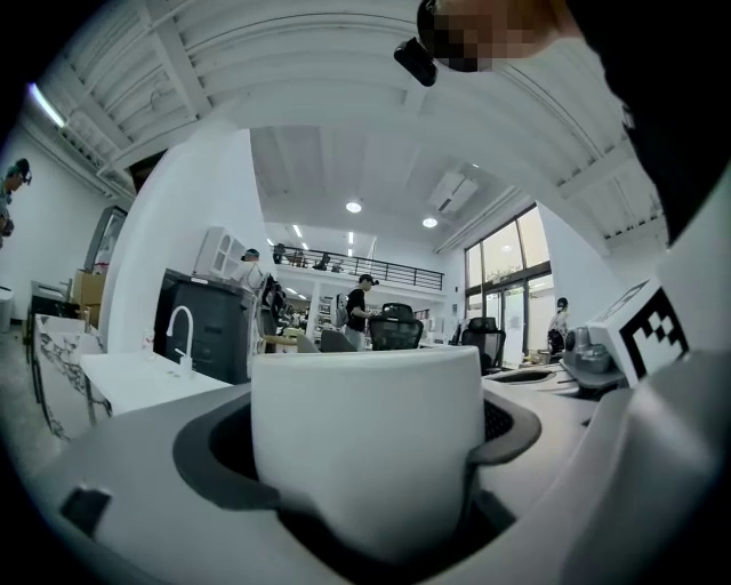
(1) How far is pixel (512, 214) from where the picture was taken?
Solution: 3.75 m
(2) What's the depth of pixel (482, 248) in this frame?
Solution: 5.15 m
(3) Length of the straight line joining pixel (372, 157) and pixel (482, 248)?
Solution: 4.58 m
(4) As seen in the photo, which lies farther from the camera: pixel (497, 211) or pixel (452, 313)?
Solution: Pixel (452, 313)
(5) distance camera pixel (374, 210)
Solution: 6.35 m
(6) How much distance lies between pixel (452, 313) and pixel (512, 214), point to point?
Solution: 3.80 m
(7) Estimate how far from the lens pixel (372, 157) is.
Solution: 4.23 m
